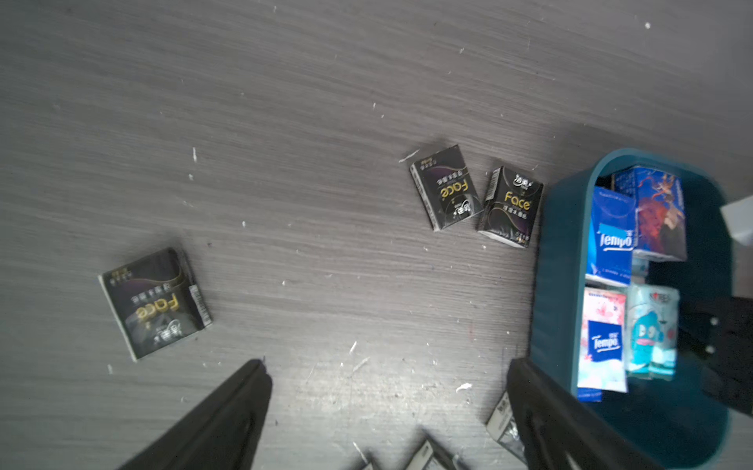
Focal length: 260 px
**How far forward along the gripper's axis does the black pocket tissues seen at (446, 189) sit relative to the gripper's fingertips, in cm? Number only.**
16.3

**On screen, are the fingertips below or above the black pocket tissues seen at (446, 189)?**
below

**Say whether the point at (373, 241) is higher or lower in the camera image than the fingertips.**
higher

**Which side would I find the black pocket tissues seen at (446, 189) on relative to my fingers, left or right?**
right

